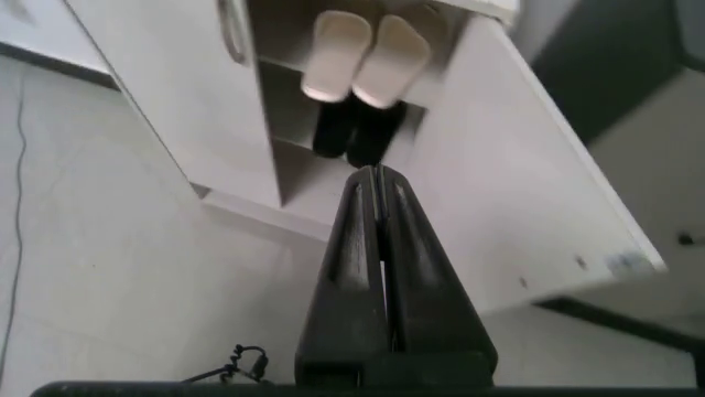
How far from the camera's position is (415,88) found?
0.578 metres

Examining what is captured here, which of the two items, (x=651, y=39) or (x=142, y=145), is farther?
(x=142, y=145)

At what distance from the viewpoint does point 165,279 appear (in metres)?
1.046

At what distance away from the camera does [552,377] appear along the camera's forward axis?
1.019 metres

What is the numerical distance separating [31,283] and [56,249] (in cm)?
11.5

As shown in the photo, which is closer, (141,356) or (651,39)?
(651,39)

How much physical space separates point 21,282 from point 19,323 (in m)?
0.114

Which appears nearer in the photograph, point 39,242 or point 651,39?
point 651,39

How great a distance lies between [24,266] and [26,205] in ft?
0.616

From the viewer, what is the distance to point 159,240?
106.5 cm

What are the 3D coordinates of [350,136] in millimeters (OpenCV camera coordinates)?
(3, -137, 790)

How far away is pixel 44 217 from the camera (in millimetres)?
1078

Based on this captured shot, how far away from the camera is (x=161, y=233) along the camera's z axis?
1073mm

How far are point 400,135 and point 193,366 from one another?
83.1cm

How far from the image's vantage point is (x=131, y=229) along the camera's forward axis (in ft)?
3.520

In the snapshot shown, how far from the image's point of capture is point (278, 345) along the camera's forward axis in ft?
3.249

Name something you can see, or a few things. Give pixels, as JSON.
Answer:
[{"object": "slippers", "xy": [362, 53]}, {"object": "open door", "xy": [519, 189]}]

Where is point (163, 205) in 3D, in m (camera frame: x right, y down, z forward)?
(-0.573, 0.021, 1.107)
